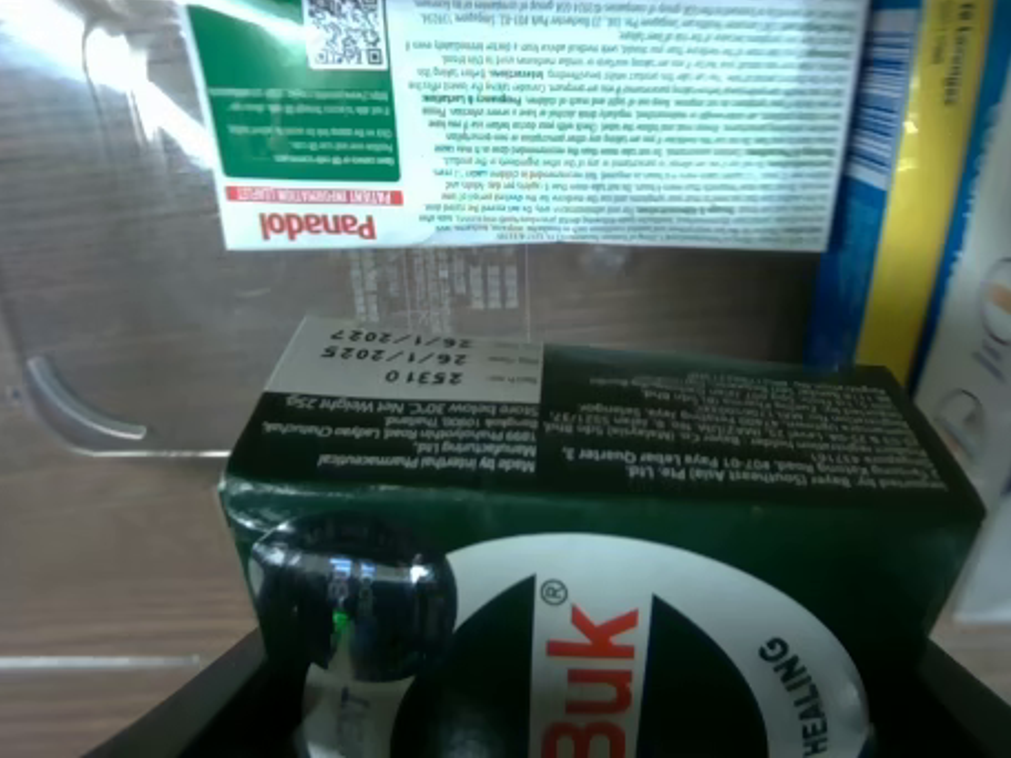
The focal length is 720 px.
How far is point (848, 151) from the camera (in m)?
0.147
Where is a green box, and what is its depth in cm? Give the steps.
Location: (695, 515)
Endpoints: (230, 525), (948, 591)
Apparent span = sqrt((948 - 230)**2 + (591 - 525)**2) = 721 px
Real span ~ 6.4 cm
Distance = focal length * real span / apparent span = 720 * 6.4 / 721 = 6.4 cm
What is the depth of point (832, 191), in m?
0.149
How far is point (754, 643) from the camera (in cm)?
6.7
